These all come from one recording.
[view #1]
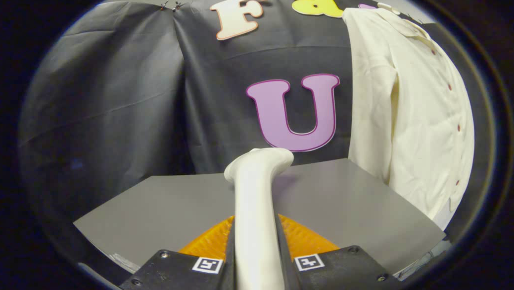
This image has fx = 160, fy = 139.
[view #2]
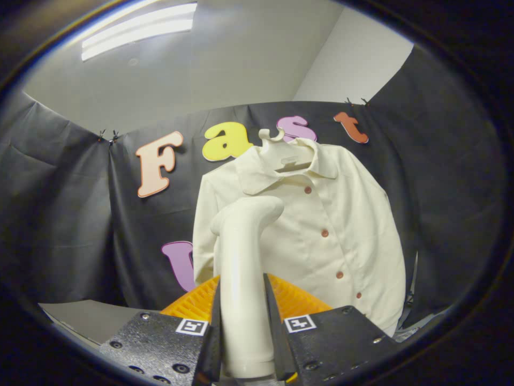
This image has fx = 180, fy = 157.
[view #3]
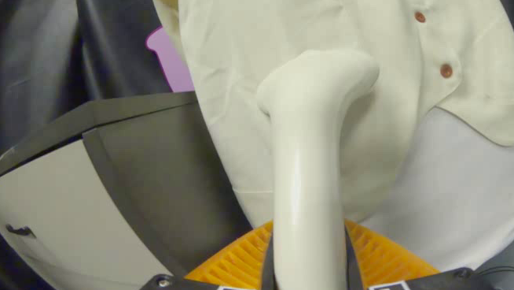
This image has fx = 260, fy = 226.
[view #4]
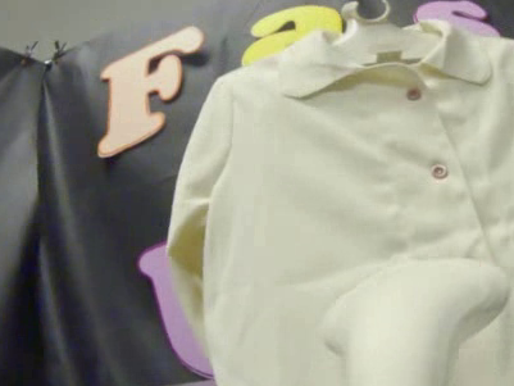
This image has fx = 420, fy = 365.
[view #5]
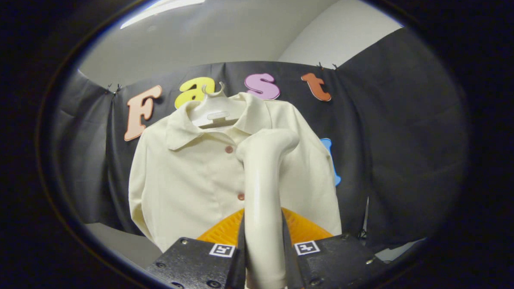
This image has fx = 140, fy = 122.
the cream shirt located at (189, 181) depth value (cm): 20.3
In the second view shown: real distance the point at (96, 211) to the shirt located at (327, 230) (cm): 81.3
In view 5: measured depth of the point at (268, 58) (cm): 193.4
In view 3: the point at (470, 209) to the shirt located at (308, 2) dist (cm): 33.7
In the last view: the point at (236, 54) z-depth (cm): 173.0
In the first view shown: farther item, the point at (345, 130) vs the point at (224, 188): point at (345, 130)
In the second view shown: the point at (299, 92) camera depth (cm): 202.3
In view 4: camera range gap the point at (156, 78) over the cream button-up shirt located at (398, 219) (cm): 57.5
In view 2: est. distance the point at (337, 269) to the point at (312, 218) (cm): 12.4
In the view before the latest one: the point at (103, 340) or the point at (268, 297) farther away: point at (103, 340)
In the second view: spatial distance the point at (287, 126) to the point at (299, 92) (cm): 174.5
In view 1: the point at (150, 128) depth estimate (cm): 39.4
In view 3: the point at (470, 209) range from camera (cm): 22.2
